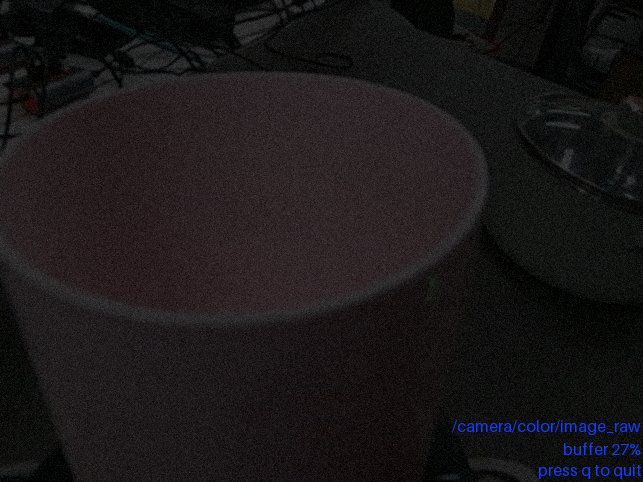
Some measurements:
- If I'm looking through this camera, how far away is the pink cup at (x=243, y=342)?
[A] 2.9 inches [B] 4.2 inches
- A
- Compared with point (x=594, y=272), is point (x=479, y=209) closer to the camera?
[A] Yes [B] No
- A
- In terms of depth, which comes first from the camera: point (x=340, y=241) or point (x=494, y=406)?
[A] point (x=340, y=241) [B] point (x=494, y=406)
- A
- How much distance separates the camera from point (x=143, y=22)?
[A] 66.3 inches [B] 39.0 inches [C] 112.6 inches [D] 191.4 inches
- B
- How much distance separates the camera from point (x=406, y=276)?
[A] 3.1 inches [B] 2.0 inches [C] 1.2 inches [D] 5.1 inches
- A
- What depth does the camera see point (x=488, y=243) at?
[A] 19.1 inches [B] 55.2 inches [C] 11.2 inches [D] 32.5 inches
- D
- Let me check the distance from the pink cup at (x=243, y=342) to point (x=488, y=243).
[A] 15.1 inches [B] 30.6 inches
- B
